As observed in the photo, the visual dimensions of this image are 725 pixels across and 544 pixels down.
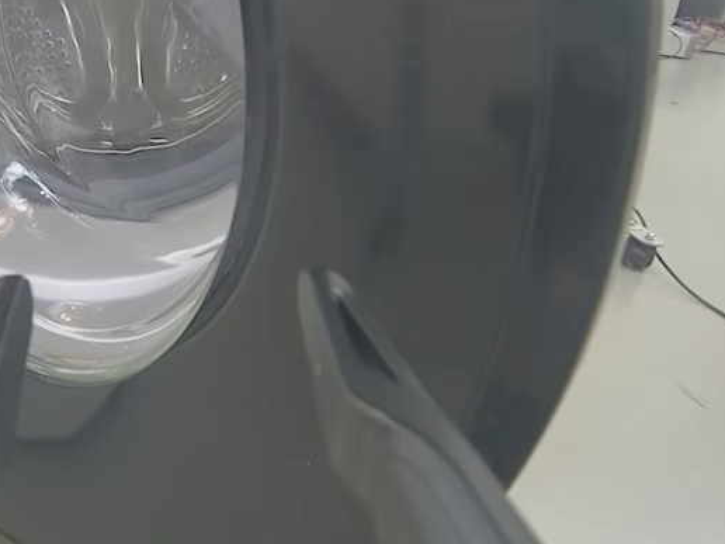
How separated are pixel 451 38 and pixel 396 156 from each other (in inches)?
0.84

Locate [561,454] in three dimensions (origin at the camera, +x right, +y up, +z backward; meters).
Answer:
(0.204, -0.196, -0.858)

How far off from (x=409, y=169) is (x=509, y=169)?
0.02m

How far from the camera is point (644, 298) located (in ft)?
3.99

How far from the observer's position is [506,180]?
12.3 centimetres

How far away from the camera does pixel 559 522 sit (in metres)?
0.77

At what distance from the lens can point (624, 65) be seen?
0.388 feet

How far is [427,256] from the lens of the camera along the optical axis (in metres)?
0.13

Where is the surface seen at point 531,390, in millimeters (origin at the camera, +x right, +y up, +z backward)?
(30, -22, -146)

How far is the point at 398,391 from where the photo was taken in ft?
0.29

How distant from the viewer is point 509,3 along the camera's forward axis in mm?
115

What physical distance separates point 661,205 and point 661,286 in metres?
0.37

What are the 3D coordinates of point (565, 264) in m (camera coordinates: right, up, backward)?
(0.032, 0.001, -0.129)

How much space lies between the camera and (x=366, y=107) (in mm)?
126

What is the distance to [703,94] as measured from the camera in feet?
8.18
